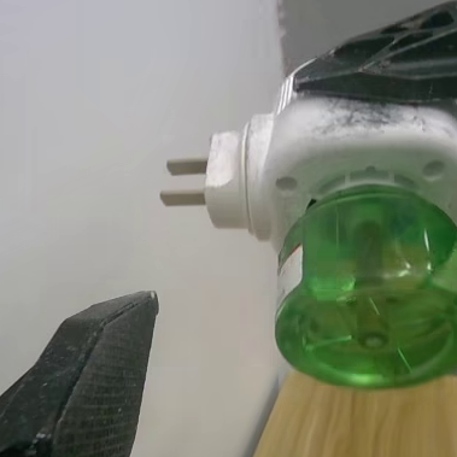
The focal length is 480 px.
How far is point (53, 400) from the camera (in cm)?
6.2
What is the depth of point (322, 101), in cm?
9.9
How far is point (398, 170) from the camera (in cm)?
9.8
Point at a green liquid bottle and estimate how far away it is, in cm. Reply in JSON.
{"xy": [379, 311], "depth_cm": 9.4}
